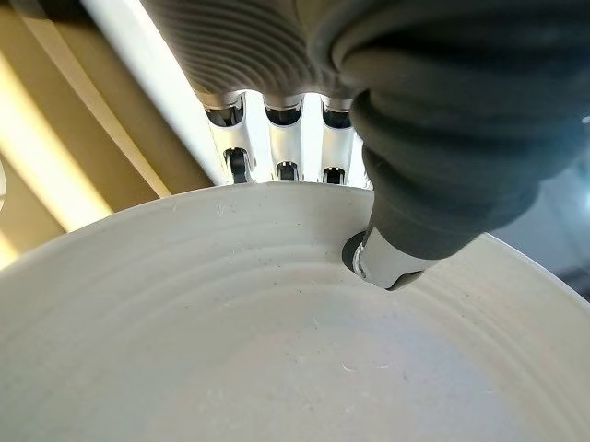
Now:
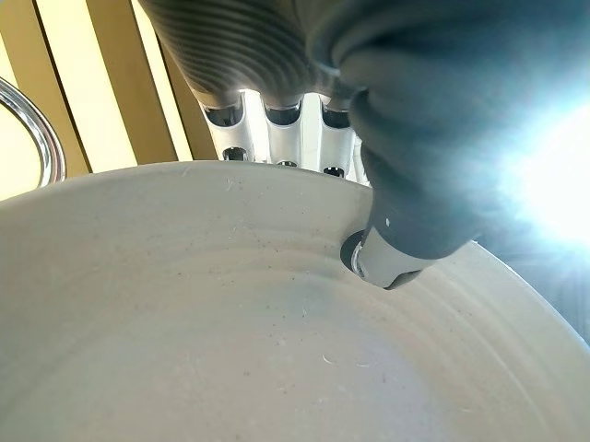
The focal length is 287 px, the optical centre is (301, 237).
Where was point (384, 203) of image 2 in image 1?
on the gripper
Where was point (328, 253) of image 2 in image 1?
moved
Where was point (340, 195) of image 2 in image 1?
moved
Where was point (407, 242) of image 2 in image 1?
on the gripper
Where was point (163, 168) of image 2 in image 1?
moved
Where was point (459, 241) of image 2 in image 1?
on the gripper
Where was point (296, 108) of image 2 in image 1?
on the gripper
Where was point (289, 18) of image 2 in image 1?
on the gripper
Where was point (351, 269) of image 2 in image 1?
moved
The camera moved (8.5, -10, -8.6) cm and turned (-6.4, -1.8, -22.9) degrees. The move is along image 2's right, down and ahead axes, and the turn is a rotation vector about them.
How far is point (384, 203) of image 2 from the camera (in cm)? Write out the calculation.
In image 1: it moves with the camera, so can't triangulate
Estimated depth: about 6.7 cm
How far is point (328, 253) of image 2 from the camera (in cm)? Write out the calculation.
In image 1: it moved, so can't triangulate
Estimated depth: about 10.1 cm
